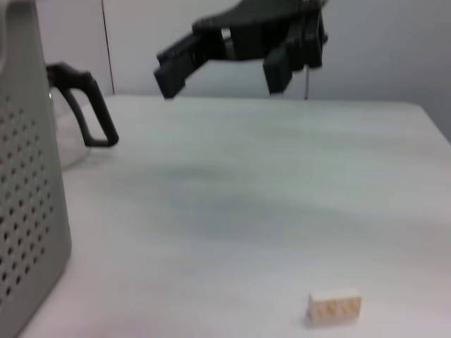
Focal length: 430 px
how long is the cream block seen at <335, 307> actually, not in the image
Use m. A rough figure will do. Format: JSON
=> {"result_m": 0.03}
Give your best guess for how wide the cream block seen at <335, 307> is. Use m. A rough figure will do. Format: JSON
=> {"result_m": 0.02}
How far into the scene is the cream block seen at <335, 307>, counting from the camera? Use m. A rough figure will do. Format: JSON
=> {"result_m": 0.27}
